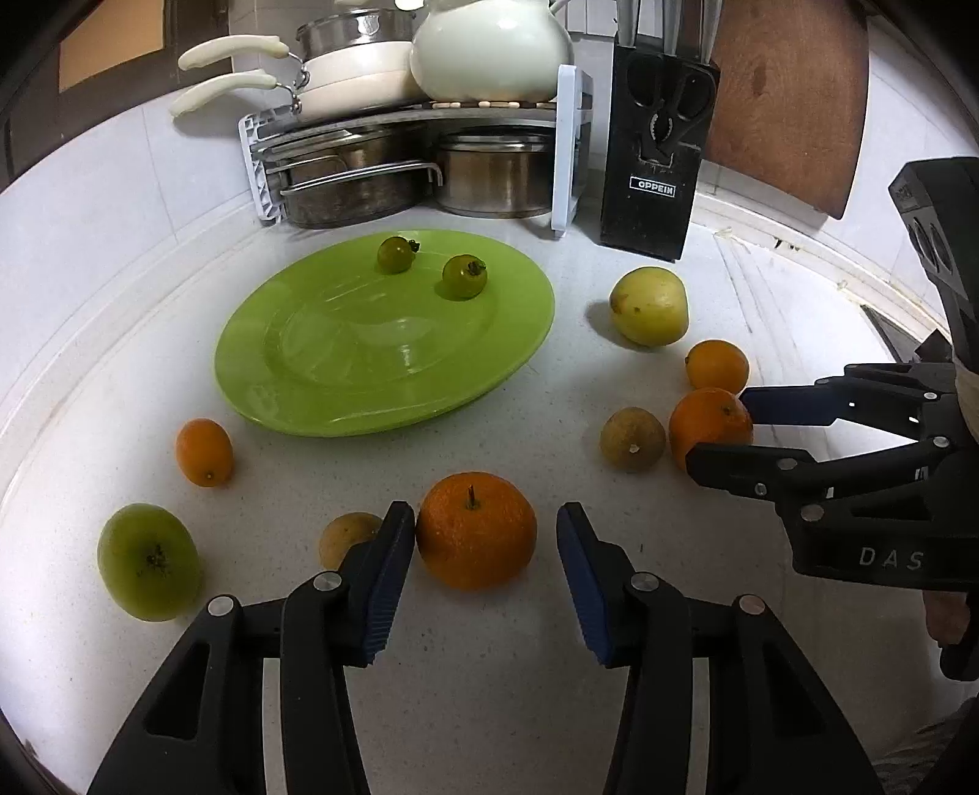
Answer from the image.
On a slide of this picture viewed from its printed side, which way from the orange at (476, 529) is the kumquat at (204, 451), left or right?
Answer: Left
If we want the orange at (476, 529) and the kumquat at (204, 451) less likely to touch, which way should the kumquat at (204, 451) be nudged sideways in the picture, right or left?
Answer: Left
